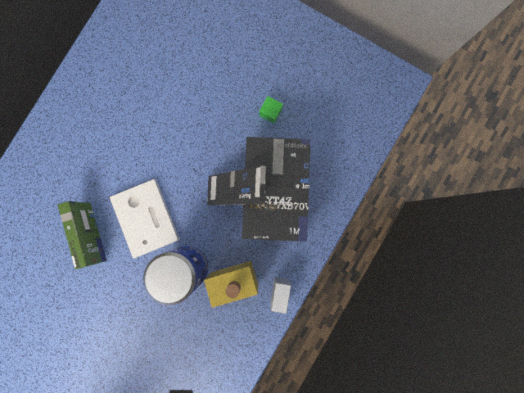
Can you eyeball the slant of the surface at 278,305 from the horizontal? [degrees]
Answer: 0
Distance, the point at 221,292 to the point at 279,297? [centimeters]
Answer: 8.2
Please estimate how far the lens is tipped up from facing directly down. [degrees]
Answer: 3
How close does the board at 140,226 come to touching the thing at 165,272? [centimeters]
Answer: 1.1
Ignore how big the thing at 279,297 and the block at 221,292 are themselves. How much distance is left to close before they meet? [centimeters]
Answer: 2.3
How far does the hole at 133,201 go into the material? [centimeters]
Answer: 1.0
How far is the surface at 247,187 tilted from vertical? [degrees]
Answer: 30
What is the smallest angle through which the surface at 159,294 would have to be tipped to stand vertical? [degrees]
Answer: 89
